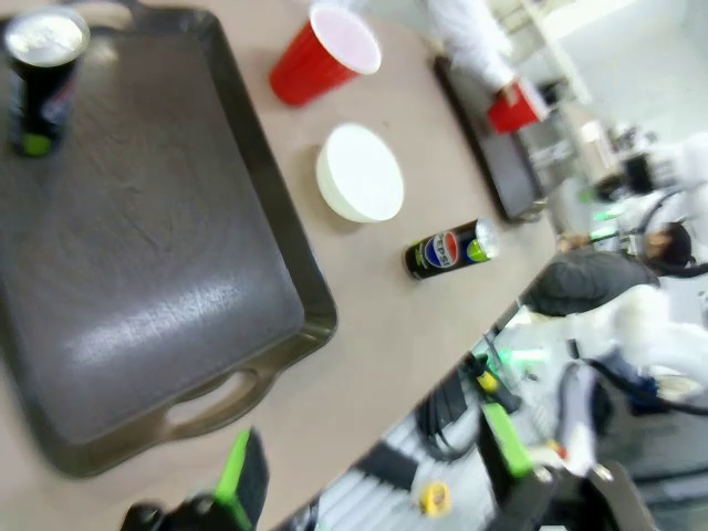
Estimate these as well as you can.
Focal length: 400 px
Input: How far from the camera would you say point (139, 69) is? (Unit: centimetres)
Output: Point (139, 69) sits 31.6 centimetres from the camera.
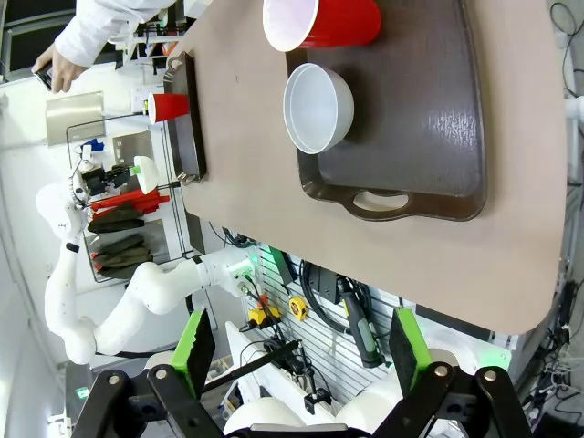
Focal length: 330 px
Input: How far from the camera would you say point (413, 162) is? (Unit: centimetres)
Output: Point (413, 162) sits 34.9 centimetres from the camera.
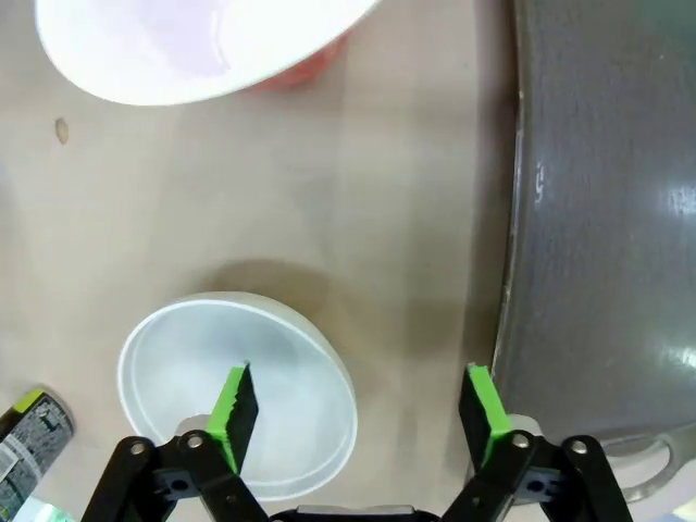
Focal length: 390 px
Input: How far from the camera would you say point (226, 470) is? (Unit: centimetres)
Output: Point (226, 470) sits 8.1 centimetres from the camera.
